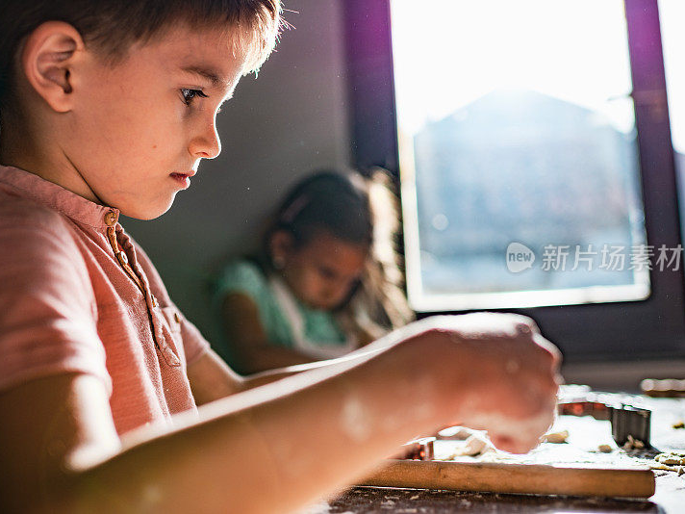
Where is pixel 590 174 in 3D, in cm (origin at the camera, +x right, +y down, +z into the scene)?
(60, -20, 156)

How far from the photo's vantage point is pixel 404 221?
1669mm

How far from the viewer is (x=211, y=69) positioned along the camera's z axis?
48cm

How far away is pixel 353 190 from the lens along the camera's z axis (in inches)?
63.5

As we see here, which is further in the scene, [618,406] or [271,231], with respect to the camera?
[271,231]

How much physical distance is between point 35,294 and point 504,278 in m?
1.39

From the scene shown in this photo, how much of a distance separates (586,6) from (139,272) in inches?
53.5

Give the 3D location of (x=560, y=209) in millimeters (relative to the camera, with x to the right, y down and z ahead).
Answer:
(534, -117, 1568)

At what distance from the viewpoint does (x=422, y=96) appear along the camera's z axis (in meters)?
1.60

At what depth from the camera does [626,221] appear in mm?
1530

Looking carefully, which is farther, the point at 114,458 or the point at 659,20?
the point at 659,20

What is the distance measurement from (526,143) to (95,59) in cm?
132

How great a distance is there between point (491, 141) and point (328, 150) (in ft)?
1.36

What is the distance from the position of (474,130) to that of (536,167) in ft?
0.59

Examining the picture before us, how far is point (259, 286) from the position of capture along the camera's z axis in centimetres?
157

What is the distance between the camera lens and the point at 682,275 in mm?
1497

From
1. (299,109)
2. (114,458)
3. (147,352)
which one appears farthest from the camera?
(299,109)

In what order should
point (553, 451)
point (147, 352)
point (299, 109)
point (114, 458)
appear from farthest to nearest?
point (299, 109) > point (553, 451) > point (147, 352) > point (114, 458)

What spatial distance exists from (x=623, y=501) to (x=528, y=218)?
120 cm

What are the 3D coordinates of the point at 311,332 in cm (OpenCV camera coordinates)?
(-8, 20, 168)

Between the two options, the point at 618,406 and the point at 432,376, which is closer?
the point at 432,376

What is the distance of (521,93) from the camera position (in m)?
1.58

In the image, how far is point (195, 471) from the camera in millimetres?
303
